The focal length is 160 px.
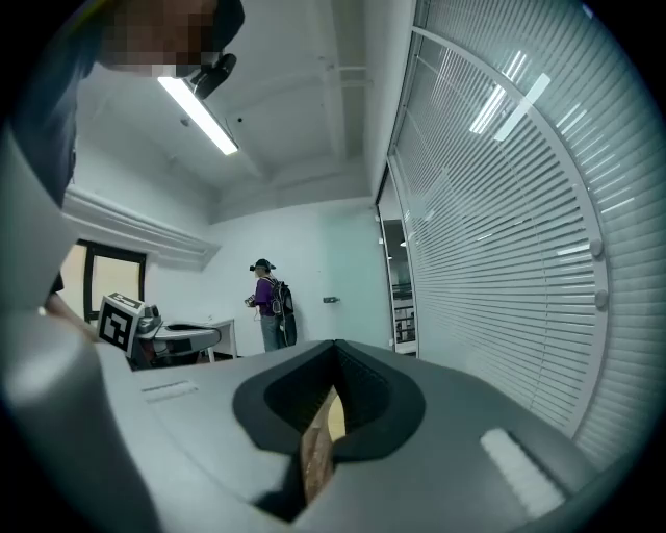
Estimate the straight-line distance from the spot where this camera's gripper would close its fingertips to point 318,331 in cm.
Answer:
220.3

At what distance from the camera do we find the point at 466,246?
22.71 inches

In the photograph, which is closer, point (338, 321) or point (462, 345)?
point (462, 345)

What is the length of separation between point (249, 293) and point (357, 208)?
83.38 inches

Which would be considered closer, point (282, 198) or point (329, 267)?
point (329, 267)

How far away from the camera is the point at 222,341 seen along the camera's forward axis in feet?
7.387

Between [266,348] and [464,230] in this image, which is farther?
[266,348]

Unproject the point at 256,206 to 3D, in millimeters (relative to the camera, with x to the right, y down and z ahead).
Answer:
(-1381, -996, 2531)

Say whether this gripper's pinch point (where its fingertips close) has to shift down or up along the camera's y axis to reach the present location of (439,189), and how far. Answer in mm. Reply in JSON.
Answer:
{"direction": "up", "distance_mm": 444}

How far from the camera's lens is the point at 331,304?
2.120 m

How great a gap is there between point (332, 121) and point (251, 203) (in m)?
1.900

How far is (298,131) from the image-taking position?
194.2 cm

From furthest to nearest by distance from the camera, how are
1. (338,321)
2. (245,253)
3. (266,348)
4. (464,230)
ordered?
(245,253), (338,321), (266,348), (464,230)

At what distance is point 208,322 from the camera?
76.86 inches

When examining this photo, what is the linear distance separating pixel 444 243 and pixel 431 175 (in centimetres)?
39.6

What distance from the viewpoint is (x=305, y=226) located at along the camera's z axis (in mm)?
2293

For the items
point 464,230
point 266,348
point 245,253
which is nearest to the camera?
point 464,230

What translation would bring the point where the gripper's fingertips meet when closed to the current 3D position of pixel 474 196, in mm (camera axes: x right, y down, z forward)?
(564, -320, 373)

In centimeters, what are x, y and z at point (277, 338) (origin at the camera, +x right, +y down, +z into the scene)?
(-70.9, 94.0, 177.6)

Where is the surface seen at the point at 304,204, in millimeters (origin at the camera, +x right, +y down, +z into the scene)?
(-472, -911, 2347)

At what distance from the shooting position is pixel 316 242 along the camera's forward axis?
2.243m

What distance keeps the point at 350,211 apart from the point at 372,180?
0.568 metres

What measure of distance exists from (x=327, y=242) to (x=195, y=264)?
2.497 m

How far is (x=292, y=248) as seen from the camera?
227.9 centimetres

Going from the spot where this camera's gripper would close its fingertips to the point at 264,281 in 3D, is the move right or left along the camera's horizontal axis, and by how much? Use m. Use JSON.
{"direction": "left", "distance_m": 0.847}

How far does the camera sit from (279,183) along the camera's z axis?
2.542 meters

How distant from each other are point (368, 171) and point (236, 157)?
2.201m
